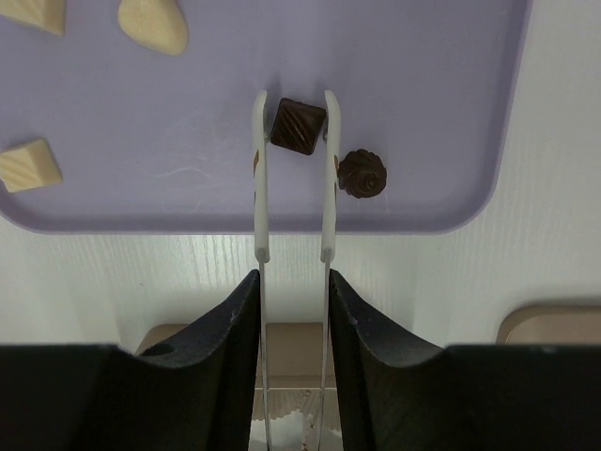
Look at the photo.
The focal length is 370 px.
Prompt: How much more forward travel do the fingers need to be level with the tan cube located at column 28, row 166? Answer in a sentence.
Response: The tan cube located at column 28, row 166 lies ahead of the gripper tips, along the gripper axis, by 0.082 m.

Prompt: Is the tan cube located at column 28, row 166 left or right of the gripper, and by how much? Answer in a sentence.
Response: With respect to the gripper tips, the lateral displacement of the tan cube located at column 28, row 166 is 0.153 m left.

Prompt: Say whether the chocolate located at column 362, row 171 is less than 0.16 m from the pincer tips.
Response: Yep.

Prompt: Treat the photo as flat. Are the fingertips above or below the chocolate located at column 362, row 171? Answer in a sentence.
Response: In the photo, the fingertips are below the chocolate located at column 362, row 171.

